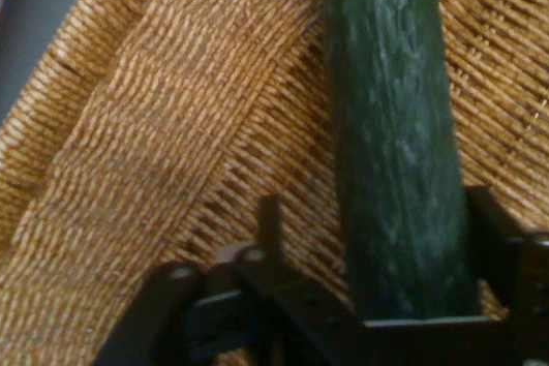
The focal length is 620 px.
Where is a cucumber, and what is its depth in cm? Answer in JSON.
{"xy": [397, 129], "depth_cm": 18.8}
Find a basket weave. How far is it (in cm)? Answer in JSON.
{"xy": [134, 181], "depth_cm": 22.8}
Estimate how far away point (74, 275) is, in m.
0.230
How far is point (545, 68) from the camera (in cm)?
21.5
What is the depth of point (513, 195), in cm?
21.4
